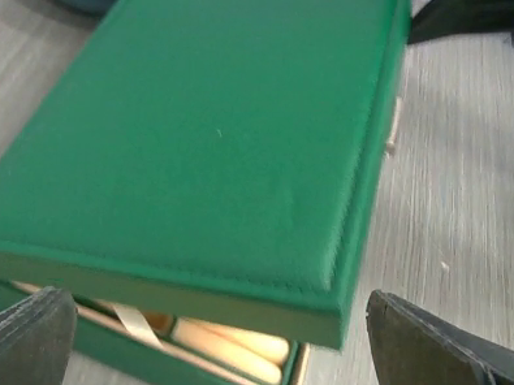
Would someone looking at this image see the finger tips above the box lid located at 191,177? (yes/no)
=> No.
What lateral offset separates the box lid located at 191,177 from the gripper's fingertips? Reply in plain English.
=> Laterally, the box lid located at 191,177 lies away from the gripper tips by 13 millimetres left.
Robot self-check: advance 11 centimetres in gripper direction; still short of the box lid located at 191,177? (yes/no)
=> No.
